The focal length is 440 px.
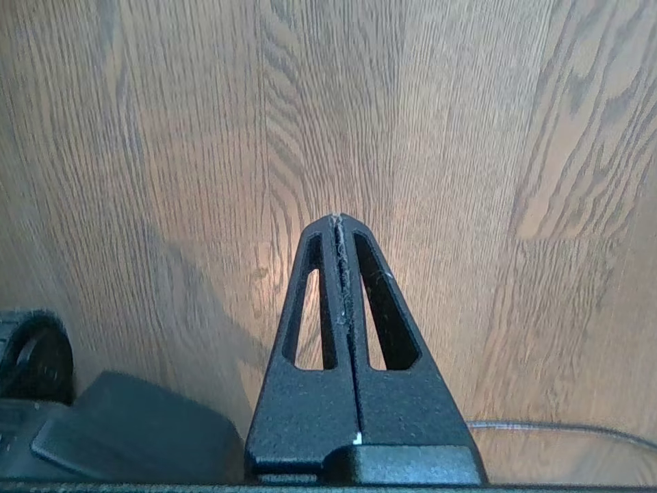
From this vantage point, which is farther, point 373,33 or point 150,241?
point 150,241

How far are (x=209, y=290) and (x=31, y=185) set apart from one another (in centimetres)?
21.3

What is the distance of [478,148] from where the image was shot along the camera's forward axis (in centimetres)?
42.9

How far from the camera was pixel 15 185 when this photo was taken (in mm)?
432

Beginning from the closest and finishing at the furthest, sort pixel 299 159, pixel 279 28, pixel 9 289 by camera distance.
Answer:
pixel 279 28 < pixel 299 159 < pixel 9 289

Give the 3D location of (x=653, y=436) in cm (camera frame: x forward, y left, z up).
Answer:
(60.3, -42.5, -25.0)

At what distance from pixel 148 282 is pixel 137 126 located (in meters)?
0.173

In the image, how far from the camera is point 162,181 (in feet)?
1.429

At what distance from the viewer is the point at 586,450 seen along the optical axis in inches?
23.90

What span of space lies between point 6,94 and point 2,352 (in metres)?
0.244

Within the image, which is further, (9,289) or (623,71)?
(9,289)

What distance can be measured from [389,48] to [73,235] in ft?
1.222

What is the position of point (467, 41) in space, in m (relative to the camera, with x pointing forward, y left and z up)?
(0.390, -0.120, 0.178)

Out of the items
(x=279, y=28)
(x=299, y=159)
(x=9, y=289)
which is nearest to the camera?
(x=279, y=28)

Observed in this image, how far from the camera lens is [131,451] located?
1.162ft

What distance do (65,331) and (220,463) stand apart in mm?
239

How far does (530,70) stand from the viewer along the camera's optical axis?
15.81 inches

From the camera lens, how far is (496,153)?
431mm

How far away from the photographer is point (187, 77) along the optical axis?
0.395m

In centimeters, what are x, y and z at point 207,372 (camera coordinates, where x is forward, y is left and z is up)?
(53.8, 15.2, -15.7)

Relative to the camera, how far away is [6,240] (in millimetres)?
458

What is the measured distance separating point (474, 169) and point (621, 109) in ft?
0.452

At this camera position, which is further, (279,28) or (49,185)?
(49,185)
